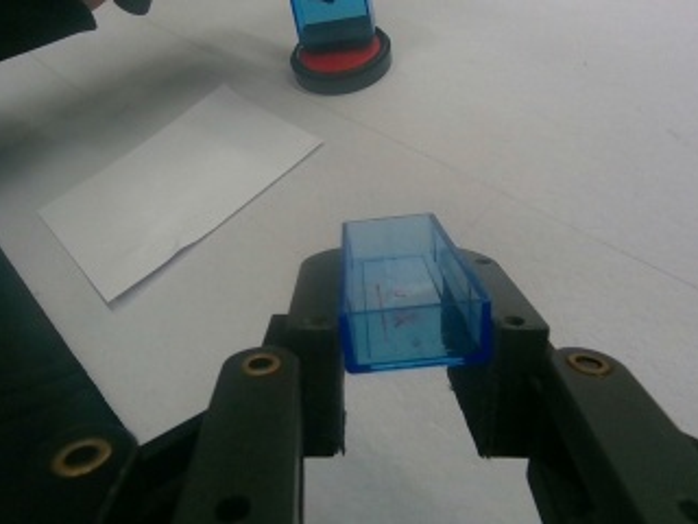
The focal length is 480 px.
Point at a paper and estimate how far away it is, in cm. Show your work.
Pixel: (164, 195)
Endpoints: (73, 257), (275, 117)
Apparent span = √((275 − 73)² + (257 − 117)²) = 246 px
True span ≈ 14.6 cm
Distance from the camera = focal length × true span / apparent span = 480 × 14.6 / 246 = 28.5 cm
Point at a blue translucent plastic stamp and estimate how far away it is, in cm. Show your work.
Pixel: (341, 55)
Endpoints: (297, 46), (389, 46)
Apparent span = 389 − 297 = 92 px
True span ≈ 6.1 cm
Distance from the camera = focal length × true span / apparent span = 480 × 6.1 / 92 = 31.8 cm
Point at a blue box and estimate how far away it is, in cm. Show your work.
Pixel: (334, 25)
Endpoints: (297, 25), (374, 25)
Apparent span = 374 − 297 = 77 px
True span ≈ 4.8 cm
Distance from the camera = focal length × true span / apparent span = 480 × 4.8 / 77 = 29.9 cm
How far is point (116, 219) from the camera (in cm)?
27.4
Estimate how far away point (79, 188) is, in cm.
29.5
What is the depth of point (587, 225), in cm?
22.1
